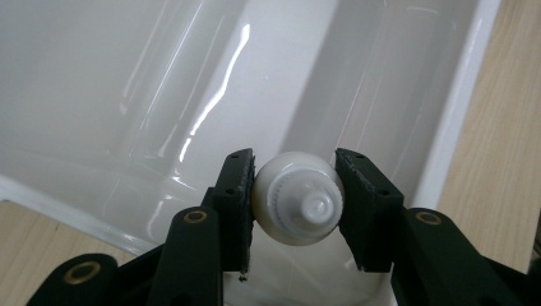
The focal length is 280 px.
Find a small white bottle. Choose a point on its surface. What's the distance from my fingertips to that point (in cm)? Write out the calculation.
Where the fingertips would meet: pixel (295, 168), depth ≈ 11.2 cm
Small white bottle: pixel (297, 189), depth ≈ 8.2 cm
Ahead = object depth - fingertip depth = 8.2 - 11.2 = -3.0 cm
Right of the fingertips ≈ -0.2 cm
Down from the fingertips ≈ 0.4 cm
Straight-line distance = √(ahead² + right² + down²) = √((-3.0)² + (-0.2)² + 0.4²) = 3.0 cm
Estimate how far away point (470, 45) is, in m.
0.231
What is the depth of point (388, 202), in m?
0.072
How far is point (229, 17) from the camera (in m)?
0.235
